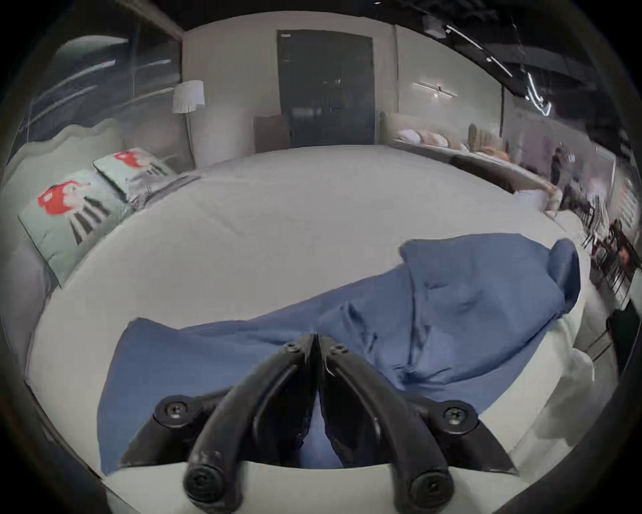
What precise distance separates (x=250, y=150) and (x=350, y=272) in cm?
276.2

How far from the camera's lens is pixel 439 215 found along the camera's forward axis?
11.07 inches

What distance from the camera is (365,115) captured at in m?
2.371

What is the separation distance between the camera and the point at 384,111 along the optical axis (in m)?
2.351

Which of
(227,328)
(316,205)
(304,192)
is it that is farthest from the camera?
(304,192)

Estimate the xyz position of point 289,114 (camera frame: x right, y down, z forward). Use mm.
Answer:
(-451, -1998, 2162)

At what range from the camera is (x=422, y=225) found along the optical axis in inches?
9.95

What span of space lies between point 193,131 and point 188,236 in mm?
2788

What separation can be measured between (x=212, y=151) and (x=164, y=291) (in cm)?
278.7

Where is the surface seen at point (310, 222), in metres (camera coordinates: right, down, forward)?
(-0.016, -0.049, 0.269)

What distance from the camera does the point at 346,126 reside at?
2.442 m

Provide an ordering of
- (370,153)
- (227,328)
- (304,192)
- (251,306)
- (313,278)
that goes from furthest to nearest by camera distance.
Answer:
(370,153), (304,192), (313,278), (251,306), (227,328)

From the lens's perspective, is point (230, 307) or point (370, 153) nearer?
point (230, 307)

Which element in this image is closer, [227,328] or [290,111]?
[227,328]

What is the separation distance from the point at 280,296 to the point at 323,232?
111 mm

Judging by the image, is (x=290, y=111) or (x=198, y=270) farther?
(x=290, y=111)

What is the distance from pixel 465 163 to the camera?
1.309 metres

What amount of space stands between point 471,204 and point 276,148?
1.903 meters

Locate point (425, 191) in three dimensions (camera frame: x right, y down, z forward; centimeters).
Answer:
(23.6, -14.8, 37.7)

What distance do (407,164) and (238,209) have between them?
26.08 inches

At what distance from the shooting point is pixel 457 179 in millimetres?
509

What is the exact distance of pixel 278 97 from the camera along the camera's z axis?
77.36 inches

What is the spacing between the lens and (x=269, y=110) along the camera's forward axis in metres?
2.041
